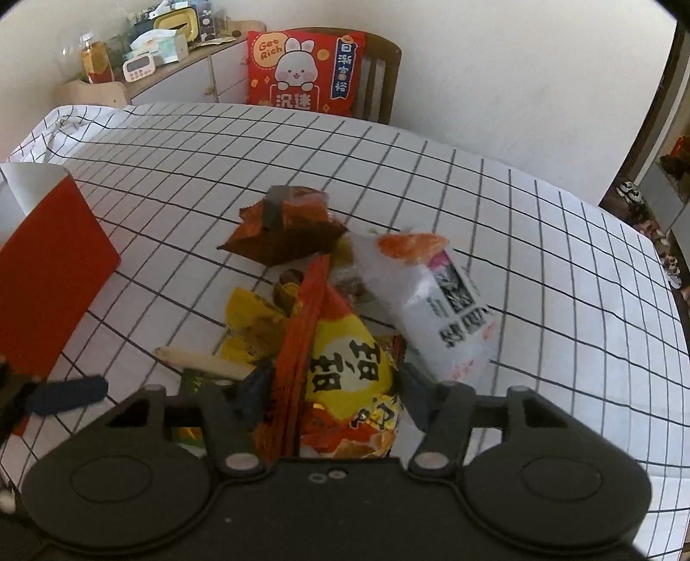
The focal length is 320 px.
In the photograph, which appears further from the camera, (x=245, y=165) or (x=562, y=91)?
(x=562, y=91)

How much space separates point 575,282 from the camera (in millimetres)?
251

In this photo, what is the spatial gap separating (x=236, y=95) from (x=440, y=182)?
810mm

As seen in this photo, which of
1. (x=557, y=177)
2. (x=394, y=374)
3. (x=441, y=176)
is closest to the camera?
(x=394, y=374)

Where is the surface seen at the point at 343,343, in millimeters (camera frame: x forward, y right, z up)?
(118, 1, -18)

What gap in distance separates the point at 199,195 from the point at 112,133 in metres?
0.335

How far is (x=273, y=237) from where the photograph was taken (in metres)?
0.205

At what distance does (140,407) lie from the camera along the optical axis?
0.072m

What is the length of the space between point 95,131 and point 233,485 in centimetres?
67.4

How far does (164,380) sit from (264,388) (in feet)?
0.450

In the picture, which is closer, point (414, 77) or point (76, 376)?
point (76, 376)

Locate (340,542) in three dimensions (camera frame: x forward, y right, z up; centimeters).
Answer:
(3.8, 0.0, -3.7)

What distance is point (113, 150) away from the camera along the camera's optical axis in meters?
0.372

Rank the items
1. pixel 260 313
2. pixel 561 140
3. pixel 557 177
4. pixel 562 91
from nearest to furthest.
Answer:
pixel 260 313 → pixel 562 91 → pixel 561 140 → pixel 557 177

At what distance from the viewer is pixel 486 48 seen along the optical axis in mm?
639

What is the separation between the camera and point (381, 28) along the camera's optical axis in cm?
69.9

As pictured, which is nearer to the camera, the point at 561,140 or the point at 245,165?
the point at 245,165

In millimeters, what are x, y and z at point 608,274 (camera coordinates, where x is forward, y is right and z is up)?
(259, 294, 22)

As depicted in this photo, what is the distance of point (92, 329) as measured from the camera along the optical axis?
212mm

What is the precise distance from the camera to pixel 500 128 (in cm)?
82.6

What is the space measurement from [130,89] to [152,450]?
2.467 feet

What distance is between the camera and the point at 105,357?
0.200 metres

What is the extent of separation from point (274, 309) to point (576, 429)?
0.537 feet
